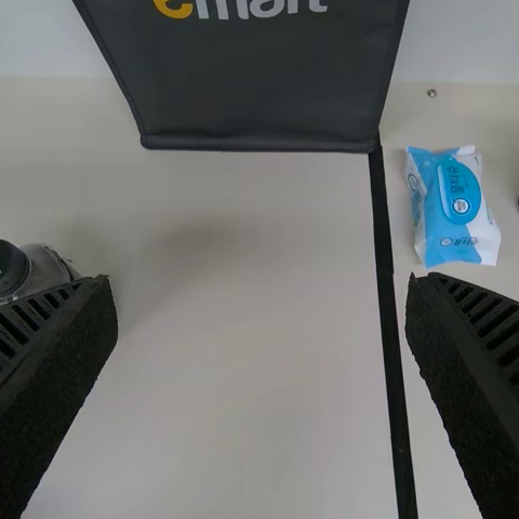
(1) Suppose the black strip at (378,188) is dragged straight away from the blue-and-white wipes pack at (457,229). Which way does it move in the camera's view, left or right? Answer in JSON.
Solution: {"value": "left"}
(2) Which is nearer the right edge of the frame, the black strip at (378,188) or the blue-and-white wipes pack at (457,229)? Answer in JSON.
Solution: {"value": "the blue-and-white wipes pack"}
